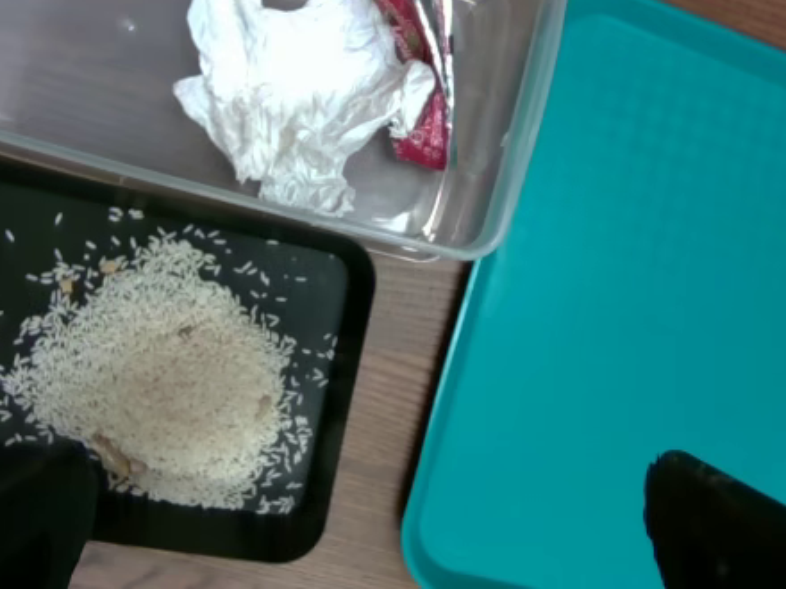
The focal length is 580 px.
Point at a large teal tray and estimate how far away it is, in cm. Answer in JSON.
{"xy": [670, 315], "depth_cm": 40.1}
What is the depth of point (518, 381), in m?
0.383
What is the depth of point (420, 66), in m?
0.319
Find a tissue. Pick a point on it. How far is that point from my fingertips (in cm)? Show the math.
Where the fingertips would meet: at (367, 475), depth ≈ 9.5 cm
Tissue: at (306, 86), depth ≈ 32.8 cm
Ahead = object depth - fingertip depth = 32.8 - 9.5 = 23.3 cm
Right of the fingertips ≈ -3.7 cm
Down from the fingertips ≈ -13.8 cm
Straight-line distance = √(ahead² + right² + down²) = √(23.3² + (-3.7)² + (-13.8)²) = 27.3 cm
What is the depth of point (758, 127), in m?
0.411
